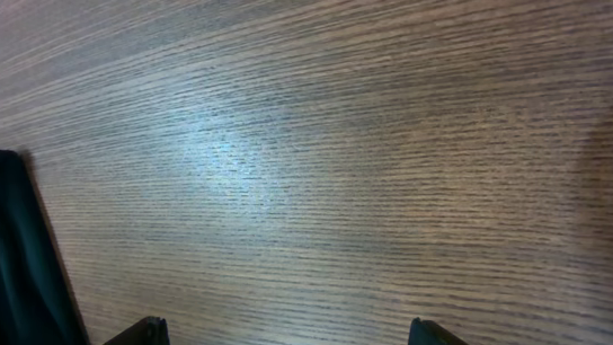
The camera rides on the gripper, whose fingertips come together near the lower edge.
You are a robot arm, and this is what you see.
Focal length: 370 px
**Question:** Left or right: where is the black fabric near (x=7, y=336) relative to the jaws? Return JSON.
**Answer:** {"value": "left"}

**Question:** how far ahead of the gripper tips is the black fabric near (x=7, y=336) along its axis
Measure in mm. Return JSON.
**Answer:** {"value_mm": 123}

